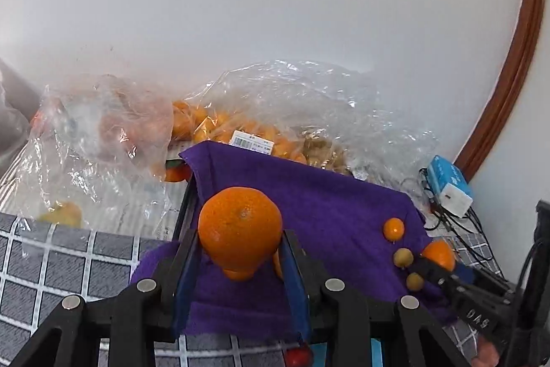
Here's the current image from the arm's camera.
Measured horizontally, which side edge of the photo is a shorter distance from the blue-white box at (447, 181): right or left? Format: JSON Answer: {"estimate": "right"}
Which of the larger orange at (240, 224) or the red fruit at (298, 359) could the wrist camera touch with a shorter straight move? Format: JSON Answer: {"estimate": "the larger orange"}
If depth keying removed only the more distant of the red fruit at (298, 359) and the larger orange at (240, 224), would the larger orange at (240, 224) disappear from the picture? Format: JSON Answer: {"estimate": "no"}
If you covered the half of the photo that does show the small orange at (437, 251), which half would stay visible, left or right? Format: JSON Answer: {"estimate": "left"}
